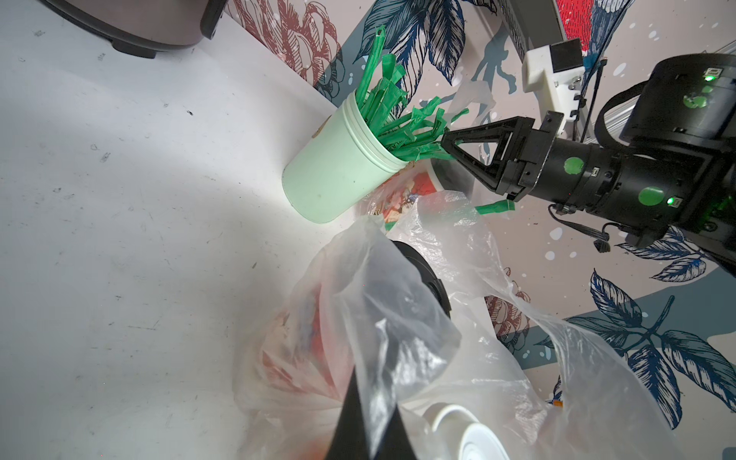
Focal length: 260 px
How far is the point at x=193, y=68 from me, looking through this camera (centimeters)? 34.5
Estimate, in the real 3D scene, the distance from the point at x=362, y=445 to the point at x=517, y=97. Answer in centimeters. 81.3
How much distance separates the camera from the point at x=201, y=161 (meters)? 0.297
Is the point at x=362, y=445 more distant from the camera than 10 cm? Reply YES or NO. NO.
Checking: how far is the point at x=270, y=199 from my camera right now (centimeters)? 34.5
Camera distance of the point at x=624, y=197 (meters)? 0.218
